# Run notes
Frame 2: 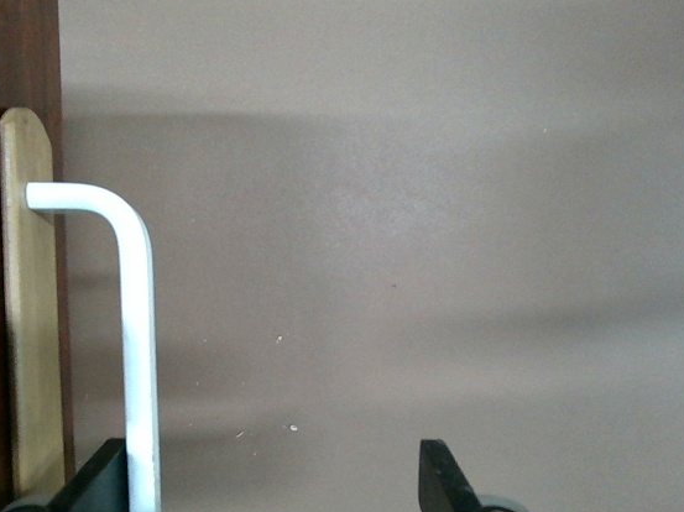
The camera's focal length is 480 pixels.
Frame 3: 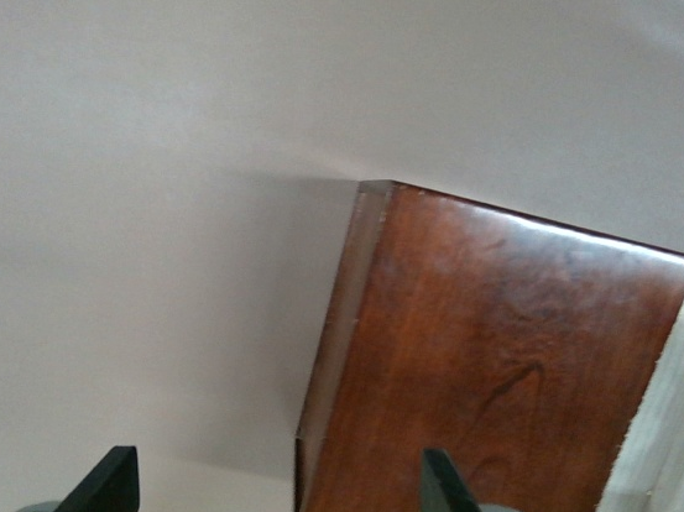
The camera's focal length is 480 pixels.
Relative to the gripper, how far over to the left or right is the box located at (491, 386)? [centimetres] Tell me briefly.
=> About 16.2 cm right, I think.
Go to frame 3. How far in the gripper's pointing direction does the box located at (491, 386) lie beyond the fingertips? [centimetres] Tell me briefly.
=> About 23.4 cm along the axis.
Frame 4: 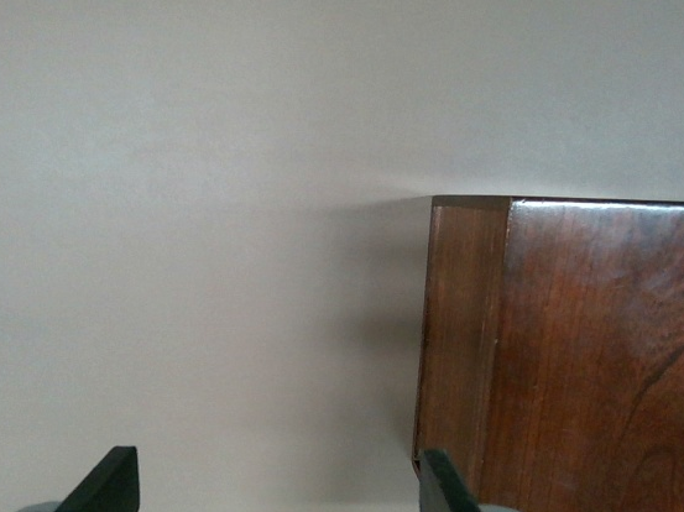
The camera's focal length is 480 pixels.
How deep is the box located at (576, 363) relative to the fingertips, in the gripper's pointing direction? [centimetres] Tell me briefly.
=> Roughly 22.2 cm.
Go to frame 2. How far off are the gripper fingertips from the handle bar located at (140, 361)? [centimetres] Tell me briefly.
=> 6.5 cm in a straight line.
